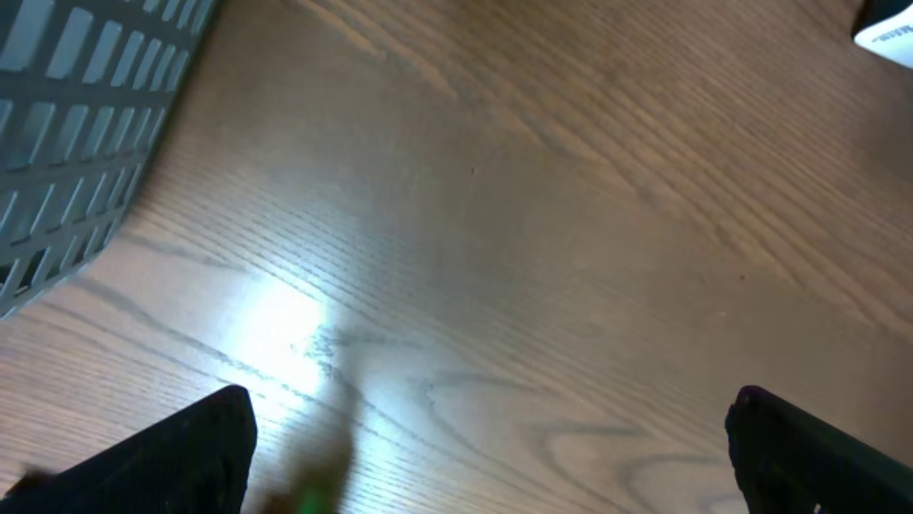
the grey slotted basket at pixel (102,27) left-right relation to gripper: left
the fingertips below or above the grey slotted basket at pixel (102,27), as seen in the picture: below
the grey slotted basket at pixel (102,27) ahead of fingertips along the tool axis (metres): 0.137
